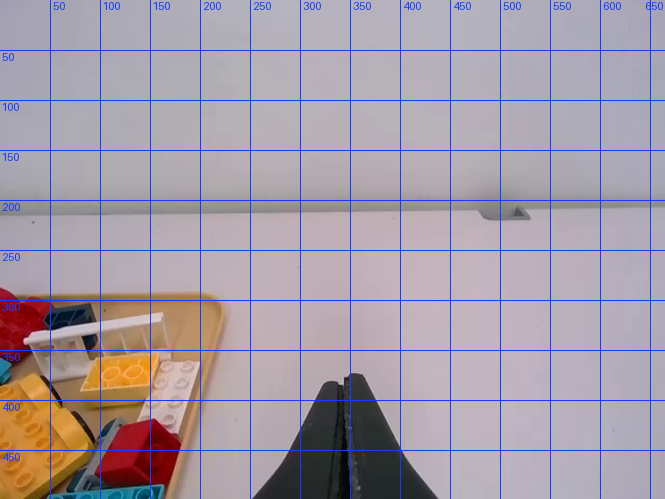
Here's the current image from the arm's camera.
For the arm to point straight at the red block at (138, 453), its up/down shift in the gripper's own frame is 14.0 cm down.
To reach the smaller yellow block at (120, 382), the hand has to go left.
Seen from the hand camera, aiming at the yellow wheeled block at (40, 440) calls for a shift down.
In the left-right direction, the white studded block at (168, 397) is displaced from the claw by 12.7 cm to the left.
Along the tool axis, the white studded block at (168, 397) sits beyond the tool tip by 14.9 cm.
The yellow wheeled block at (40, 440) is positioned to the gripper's left.
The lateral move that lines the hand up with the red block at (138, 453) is 12.1 cm to the left.
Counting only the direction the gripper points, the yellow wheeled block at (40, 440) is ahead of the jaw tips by 10.8 cm.
